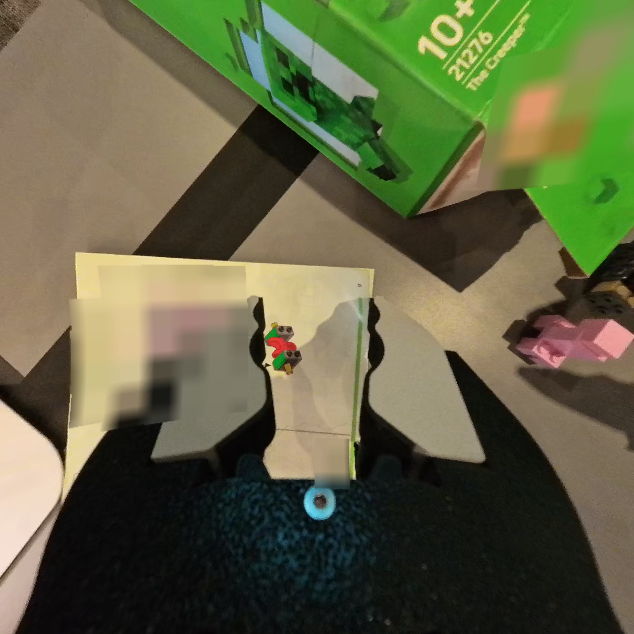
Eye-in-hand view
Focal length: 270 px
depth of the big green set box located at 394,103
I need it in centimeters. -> Approximately 10 centimeters.
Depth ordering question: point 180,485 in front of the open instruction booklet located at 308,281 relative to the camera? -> Yes.
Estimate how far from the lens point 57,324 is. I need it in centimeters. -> Approximately 16 centimeters.
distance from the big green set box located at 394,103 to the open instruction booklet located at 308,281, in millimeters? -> Approximately 89 millimeters.
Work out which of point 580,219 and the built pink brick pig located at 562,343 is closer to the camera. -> Point 580,219.
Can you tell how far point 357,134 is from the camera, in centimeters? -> Approximately 12 centimeters.
